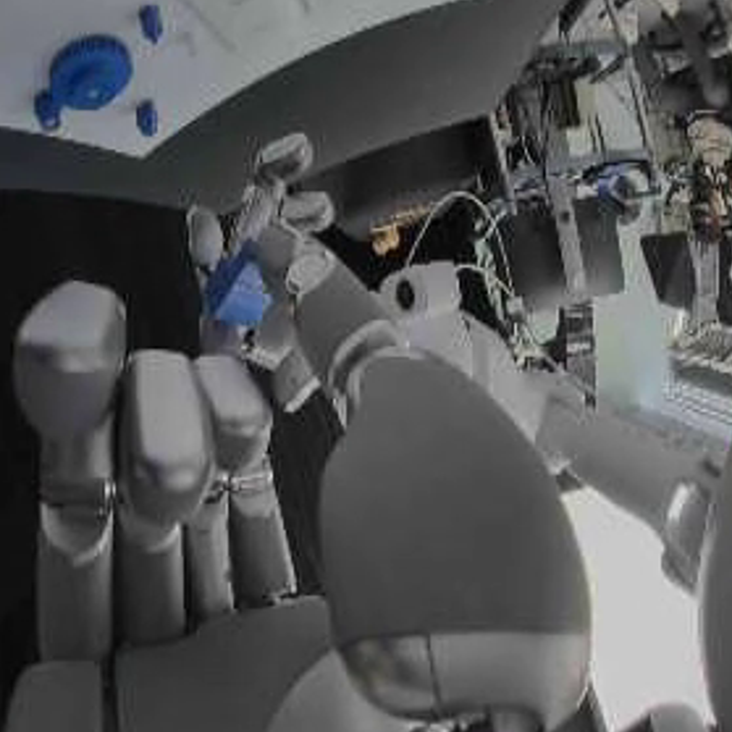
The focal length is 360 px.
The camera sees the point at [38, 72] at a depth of 135 mm.
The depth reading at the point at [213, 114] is 321 mm.
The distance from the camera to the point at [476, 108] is 571 mm.
